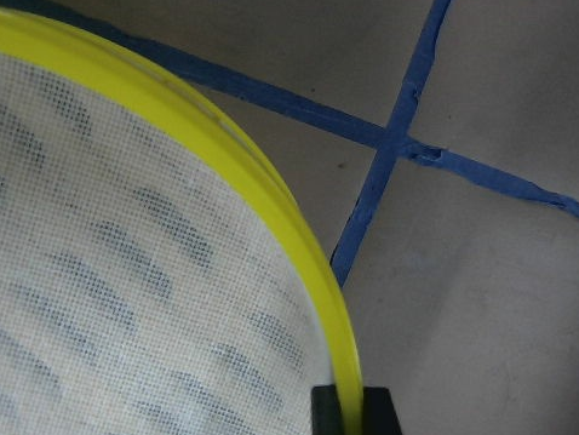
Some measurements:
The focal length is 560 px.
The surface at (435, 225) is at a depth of 10 in.
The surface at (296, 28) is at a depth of 9 in.
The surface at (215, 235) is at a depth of 6 in.
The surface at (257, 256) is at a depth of 6 in.
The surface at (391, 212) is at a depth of 10 in.
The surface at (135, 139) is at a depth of 6 in.
